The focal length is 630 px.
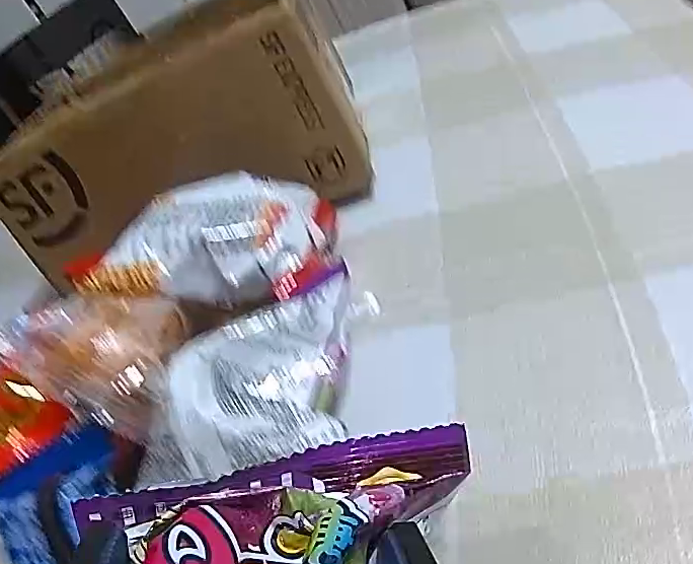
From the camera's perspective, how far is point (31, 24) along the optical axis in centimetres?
144.5

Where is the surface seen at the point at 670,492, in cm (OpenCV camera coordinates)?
(8.9, 5.2, 14.4)

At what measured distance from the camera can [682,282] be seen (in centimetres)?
19.5

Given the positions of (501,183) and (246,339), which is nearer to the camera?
(246,339)

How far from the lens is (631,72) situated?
31.1 cm

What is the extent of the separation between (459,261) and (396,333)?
4.2 centimetres

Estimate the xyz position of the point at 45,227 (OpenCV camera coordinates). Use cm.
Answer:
(-16.0, -3.4, 30.8)

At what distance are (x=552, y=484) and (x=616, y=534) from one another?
0.080 feet

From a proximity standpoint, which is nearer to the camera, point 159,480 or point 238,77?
point 159,480

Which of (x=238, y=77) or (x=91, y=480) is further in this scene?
(x=238, y=77)

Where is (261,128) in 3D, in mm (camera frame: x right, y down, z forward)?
(-37, -72, 281)

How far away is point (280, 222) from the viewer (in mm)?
230

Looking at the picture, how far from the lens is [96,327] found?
0.180 metres

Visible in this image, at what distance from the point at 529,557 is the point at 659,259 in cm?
12.0

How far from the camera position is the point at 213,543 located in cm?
9.9

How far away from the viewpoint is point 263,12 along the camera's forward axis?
0.823 ft

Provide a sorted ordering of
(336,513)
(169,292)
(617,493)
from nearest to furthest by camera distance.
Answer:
1. (336,513)
2. (617,493)
3. (169,292)

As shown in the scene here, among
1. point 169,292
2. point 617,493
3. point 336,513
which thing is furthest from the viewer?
point 169,292

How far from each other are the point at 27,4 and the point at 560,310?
1697mm

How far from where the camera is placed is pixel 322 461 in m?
0.117

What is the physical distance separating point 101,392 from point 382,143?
22.5cm

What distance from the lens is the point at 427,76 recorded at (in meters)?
0.392

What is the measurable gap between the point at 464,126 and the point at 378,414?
185 mm
